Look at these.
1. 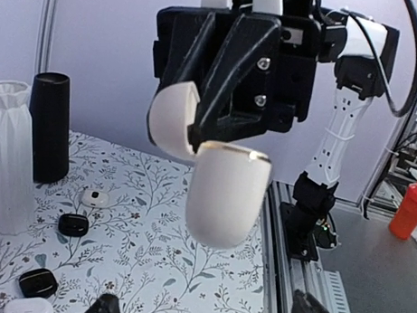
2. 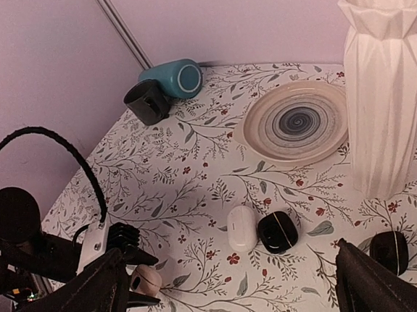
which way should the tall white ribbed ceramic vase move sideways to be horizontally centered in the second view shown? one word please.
Left.
